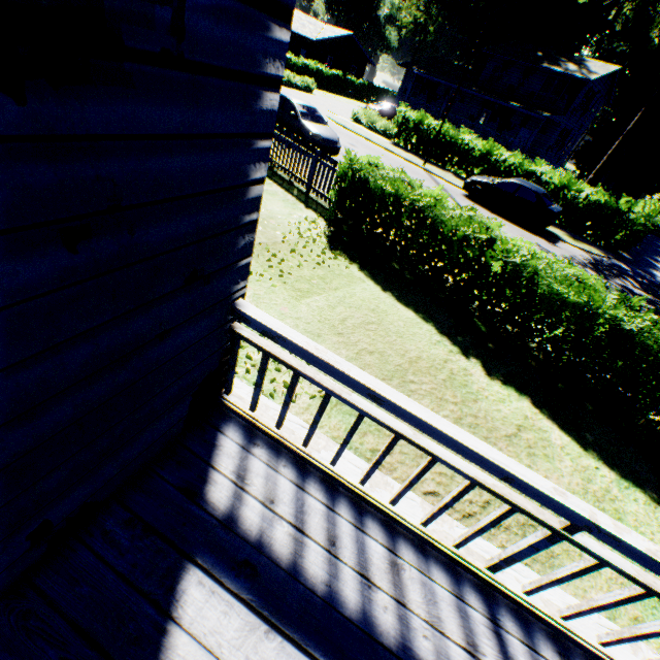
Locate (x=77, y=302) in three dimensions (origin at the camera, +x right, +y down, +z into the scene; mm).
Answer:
(-916, -99, 1198)

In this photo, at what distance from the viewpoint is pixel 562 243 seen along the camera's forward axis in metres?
16.1

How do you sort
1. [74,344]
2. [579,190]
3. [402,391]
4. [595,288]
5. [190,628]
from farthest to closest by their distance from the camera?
[579,190] → [595,288] → [402,391] → [190,628] → [74,344]

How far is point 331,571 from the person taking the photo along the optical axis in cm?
216

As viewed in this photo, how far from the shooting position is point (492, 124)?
36531 mm

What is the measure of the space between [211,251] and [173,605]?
1949mm

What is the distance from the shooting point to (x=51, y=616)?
5.44 ft

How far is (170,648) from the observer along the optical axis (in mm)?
1696

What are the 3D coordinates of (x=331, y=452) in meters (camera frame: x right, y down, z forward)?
(0.01, 1.01, 2.72)

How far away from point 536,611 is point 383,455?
4.95ft

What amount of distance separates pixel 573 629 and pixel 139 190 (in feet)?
11.7

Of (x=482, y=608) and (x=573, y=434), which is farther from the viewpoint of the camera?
(x=573, y=434)

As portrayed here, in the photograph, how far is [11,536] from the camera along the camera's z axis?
1504 millimetres

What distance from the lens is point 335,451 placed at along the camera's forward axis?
8.98 ft

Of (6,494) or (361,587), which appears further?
(361,587)

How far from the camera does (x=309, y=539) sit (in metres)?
2.26

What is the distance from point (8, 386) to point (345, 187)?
28.7 feet

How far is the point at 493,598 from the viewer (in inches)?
91.6

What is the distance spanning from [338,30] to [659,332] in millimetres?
57776

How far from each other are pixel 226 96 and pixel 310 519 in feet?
8.29

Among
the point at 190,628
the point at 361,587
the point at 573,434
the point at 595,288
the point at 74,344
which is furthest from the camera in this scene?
the point at 595,288

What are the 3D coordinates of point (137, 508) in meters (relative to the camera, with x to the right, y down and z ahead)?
(-1.22, 1.14, 2.10)
